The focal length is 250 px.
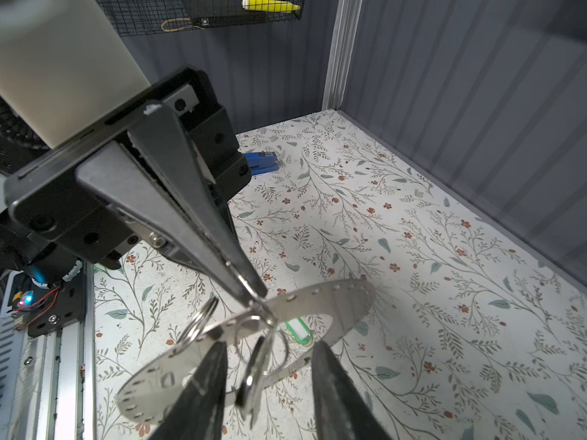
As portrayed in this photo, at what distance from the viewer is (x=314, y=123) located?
0.75 metres

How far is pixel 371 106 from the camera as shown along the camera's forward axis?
741 mm

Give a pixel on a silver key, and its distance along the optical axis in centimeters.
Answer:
(254, 377), 8.4 centimeters

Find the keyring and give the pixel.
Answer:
(299, 332)

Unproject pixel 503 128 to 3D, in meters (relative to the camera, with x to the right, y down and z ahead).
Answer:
(0.386, -0.160, 0.495)

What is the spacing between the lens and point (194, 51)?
1.791ft

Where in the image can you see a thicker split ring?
(287, 349)

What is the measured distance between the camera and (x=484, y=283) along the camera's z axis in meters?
0.44

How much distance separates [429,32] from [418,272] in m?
0.47

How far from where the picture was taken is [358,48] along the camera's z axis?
70.9 cm

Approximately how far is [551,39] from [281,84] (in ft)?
1.76

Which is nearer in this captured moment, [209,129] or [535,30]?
[209,129]

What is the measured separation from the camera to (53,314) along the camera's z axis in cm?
33.5

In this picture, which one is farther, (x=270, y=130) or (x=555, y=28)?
(x=270, y=130)

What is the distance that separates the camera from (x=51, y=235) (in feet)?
0.31

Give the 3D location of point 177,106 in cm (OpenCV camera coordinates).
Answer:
(-6.1, -5.6, 12.3)

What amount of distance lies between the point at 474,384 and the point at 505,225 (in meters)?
0.34

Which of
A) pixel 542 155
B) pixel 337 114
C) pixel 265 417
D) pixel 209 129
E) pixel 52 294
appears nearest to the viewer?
pixel 209 129

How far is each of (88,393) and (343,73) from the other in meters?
0.89

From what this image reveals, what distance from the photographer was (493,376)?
0.35 metres
